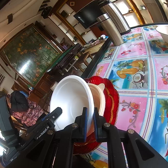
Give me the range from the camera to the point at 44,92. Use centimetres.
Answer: 258.9 centimetres
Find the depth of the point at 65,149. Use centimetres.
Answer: 4.4 centimetres
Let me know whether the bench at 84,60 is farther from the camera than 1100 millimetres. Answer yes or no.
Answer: yes
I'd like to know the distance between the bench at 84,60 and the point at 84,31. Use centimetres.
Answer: 168.5 centimetres
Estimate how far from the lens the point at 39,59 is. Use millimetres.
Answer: 2623 millimetres
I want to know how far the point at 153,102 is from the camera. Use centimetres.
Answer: 11.1 centimetres
